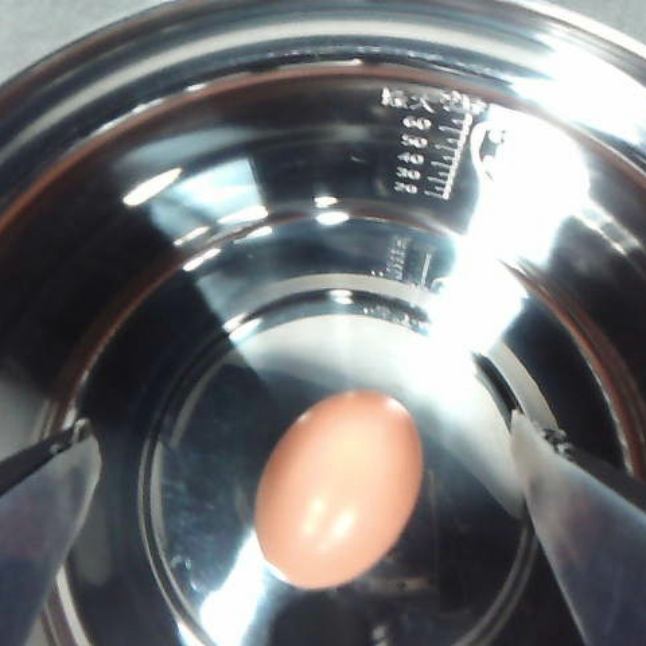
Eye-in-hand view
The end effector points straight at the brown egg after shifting 0.8 centimeters right and 2.8 centimeters down.
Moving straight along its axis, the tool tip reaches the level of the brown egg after 2.0 centimeters.
